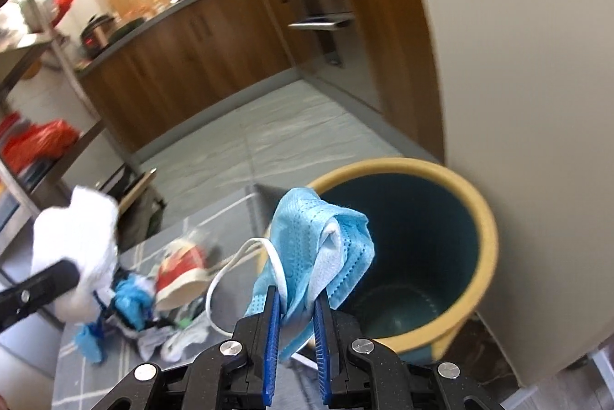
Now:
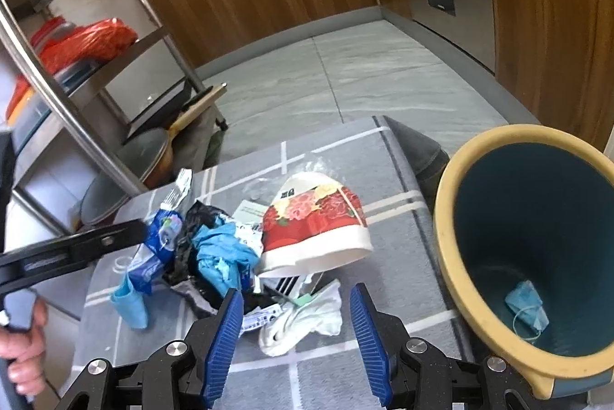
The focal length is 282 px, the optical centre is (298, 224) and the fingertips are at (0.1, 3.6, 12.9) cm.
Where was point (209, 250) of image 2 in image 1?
[120, 292]
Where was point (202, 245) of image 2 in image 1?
[117, 291]
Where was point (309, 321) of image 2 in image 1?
[189, 336]
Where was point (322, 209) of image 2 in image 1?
[183, 261]
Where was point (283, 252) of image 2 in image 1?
[164, 291]
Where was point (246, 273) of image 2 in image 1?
[145, 306]
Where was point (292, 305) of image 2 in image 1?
[180, 326]
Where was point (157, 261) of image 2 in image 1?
[100, 310]
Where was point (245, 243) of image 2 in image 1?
[141, 287]
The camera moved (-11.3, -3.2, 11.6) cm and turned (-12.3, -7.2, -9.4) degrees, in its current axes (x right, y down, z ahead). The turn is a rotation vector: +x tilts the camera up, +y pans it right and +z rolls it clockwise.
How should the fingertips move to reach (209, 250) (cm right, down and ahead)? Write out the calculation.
Same point in image 1: (120, 292)
Lens distortion: too large to triangulate
Estimated depth ≈ 18.6 cm
Right of the camera ≈ -6.1 cm
Down from the camera ≈ 1.8 cm
From the fingertips = (right, down, depth) − fingertips = (-6.1, 1.8, 18.6) − (0.1, 3.6, 12.9) = (-6.2, -1.8, 5.7) cm
Between the fingers? no
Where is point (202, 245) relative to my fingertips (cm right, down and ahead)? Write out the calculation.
Same point in image 1: (117, 291)
Lens distortion: too large to triangulate
Estimated depth ≈ 19.6 cm
Right of the camera ≈ -6.9 cm
Down from the camera ≈ 1.5 cm
From the fingertips = (right, down, depth) − fingertips = (-6.9, 1.5, 19.6) − (0.1, 3.6, 12.9) = (-7.0, -2.1, 6.7) cm
Between the fingers? no
